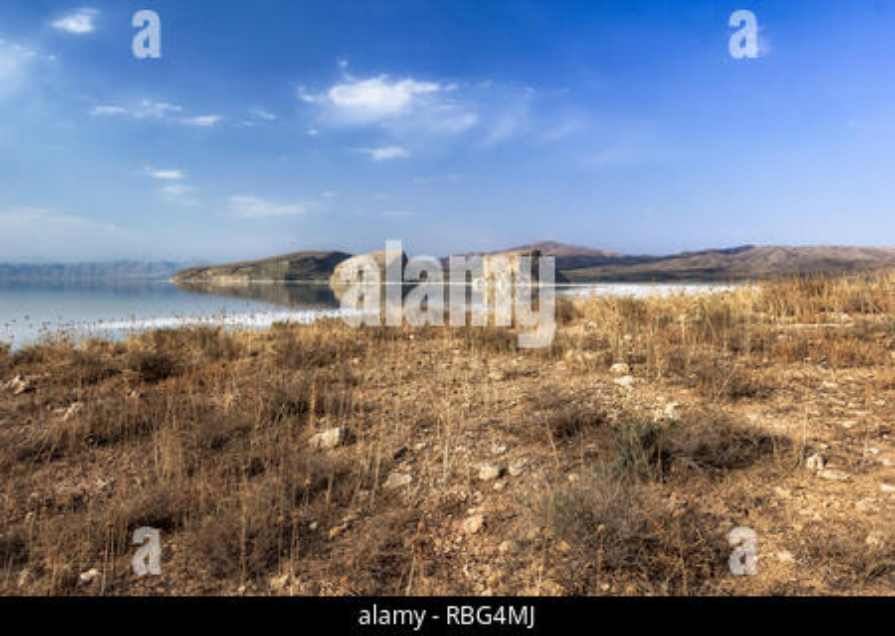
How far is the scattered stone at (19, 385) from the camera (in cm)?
599.2
